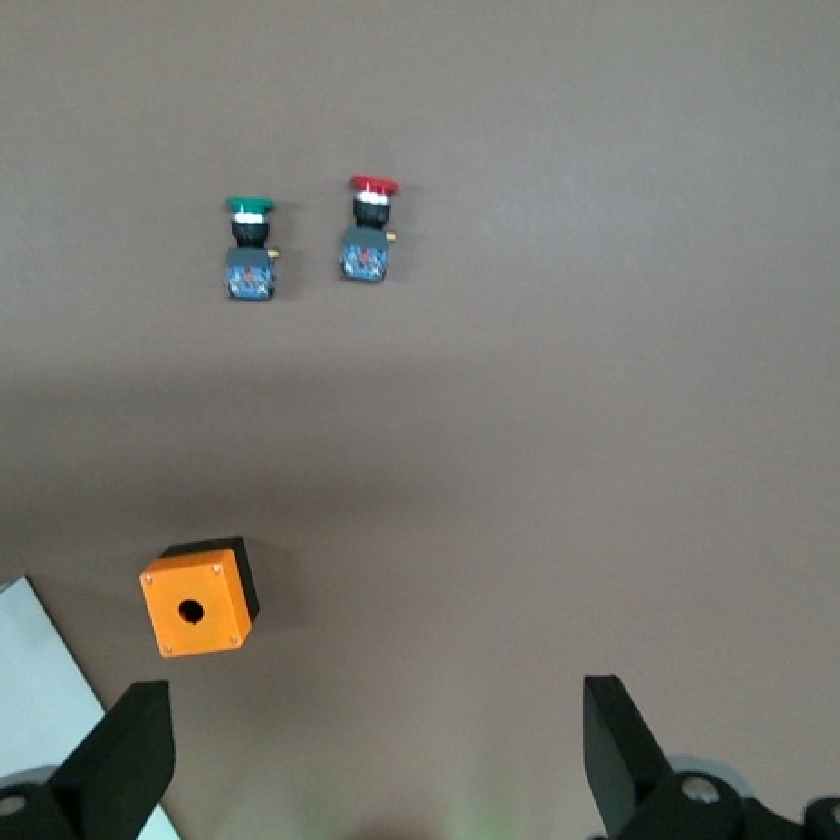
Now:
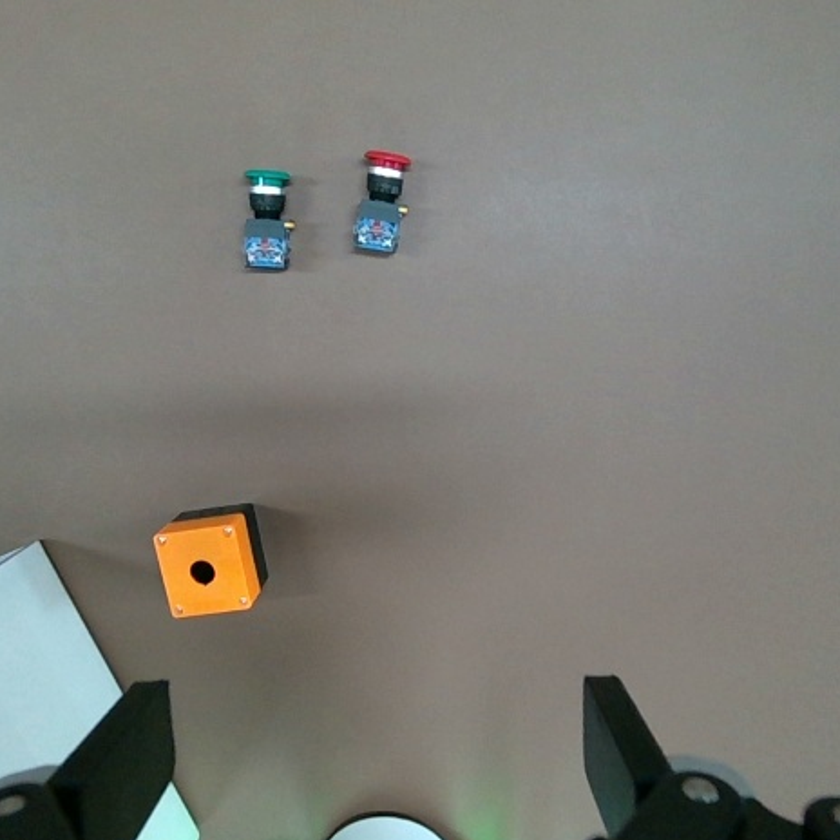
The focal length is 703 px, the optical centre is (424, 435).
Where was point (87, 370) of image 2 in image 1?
[69, 403]
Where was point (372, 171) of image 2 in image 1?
[358, 196]
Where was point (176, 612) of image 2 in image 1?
[165, 652]
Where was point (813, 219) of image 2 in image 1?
[816, 240]
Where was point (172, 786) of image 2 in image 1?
[167, 820]
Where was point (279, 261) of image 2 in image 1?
[263, 291]
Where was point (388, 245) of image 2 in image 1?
[376, 273]
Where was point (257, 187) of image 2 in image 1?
[239, 215]
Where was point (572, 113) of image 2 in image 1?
[566, 132]
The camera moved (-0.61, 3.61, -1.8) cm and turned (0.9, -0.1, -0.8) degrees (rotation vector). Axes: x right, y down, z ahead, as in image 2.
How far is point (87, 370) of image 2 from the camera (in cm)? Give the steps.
In image 1: (69, 403)
Lens distortion: small
Without the rotation = (69, 403) rotated by (-0.9, 0.1, 0.8) degrees = (71, 409)
Disparity in y = 409 − 370 = 39 px
Pixels from centre = 409 − 435 = -26 px
Depth = (focal length × move down − pixels from centre × move ahead) ÷ disparity = (703 × 3.61 − (-26) × (-1.8)) ÷ 39 = (2537.83 − 46.8) ÷ 39 = 2491.03 ÷ 39 = 63.9 cm
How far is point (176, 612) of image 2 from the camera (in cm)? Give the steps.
In image 1: (165, 652)
Lens distortion: small
Without the rotation = (165, 652) rotated by (-0.9, 0.1, 0.8) degrees = (162, 660)
Disparity in y = 660 − 612 = 48 px
Pixels from centre = 660 − 435 = 225 px
Depth = (focal length × move down − pixels from centre × move ahead) ÷ disparity = (703 × 3.61 − 225 × (-1.8)) ÷ 48 = (2537.83 − (-405)) ÷ 48 = 2942.83 ÷ 48 = 61.3 cm
